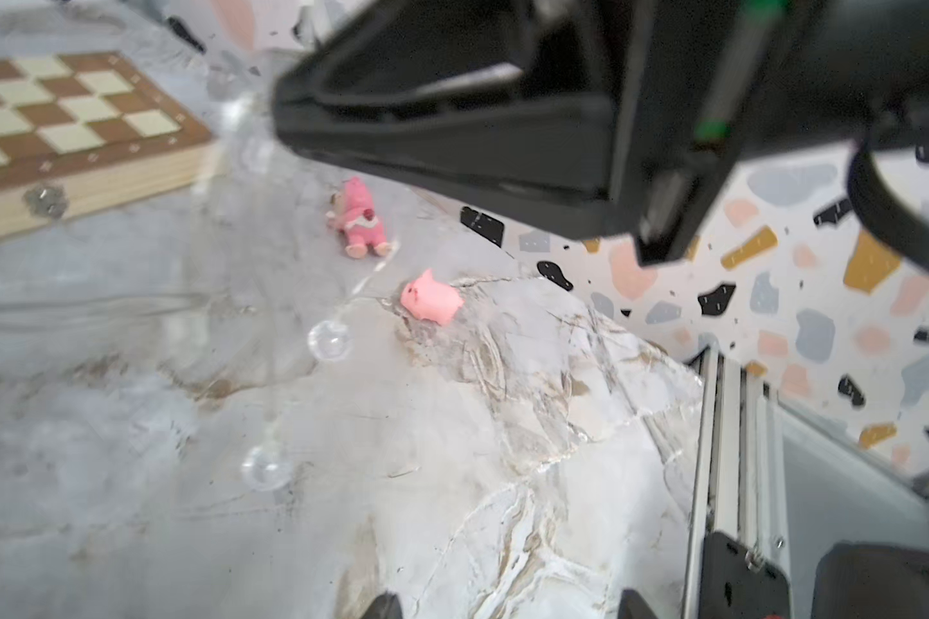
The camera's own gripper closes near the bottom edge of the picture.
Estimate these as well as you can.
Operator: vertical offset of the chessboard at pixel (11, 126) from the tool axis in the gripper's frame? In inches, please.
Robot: The gripper should go 3.7 inches up.
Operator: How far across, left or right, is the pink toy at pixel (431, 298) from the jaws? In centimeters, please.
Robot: Should be 6.3 centimeters left.
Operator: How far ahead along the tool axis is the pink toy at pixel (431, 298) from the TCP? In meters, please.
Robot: Approx. 0.265 meters.
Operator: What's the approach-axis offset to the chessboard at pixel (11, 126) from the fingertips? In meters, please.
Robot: 0.242 meters.
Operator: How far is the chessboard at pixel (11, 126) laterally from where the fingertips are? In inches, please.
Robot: Should be 12.2 inches left.
